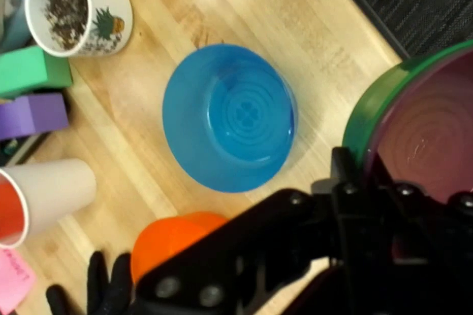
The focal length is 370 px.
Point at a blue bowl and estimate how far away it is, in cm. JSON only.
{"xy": [228, 117], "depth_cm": 34.8}
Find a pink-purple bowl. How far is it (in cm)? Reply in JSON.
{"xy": [472, 123], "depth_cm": 20.2}
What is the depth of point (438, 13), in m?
1.149
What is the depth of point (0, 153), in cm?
44.9
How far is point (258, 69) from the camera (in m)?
0.328
